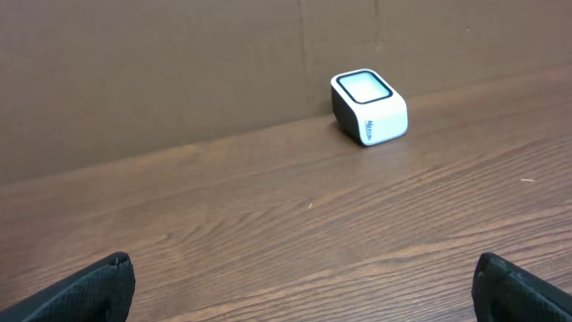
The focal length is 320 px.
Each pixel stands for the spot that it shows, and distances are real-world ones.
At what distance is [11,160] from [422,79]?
0.805 m

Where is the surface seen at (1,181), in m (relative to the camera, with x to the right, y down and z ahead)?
(-0.529, 0.038, 0.616)

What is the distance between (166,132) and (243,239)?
34.3 cm

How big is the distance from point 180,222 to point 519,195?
1.343ft

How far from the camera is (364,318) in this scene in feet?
0.864

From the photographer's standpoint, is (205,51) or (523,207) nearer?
(523,207)

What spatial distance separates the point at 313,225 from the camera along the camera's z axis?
1.221 ft

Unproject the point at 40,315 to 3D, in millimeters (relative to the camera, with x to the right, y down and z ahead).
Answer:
(-49, 31, 67)

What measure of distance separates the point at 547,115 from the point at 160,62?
66.0cm

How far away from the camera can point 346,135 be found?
0.556 metres

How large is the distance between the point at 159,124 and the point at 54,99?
0.173 m

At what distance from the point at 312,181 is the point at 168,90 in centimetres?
32.4

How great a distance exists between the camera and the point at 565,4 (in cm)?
63.7

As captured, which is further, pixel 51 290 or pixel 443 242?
pixel 443 242

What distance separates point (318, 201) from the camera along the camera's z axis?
16.07 inches

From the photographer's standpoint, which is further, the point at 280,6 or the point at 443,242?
the point at 280,6

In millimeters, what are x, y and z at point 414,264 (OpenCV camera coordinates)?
(122, 98, 301)

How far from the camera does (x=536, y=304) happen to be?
0.064 metres

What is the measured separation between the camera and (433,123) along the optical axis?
1.799 ft

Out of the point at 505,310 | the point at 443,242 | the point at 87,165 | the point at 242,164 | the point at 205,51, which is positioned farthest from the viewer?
the point at 87,165

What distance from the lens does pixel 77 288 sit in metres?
0.077

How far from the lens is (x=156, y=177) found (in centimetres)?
52.9

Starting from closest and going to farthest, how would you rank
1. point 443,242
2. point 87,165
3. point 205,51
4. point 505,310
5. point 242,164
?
point 505,310
point 443,242
point 242,164
point 205,51
point 87,165
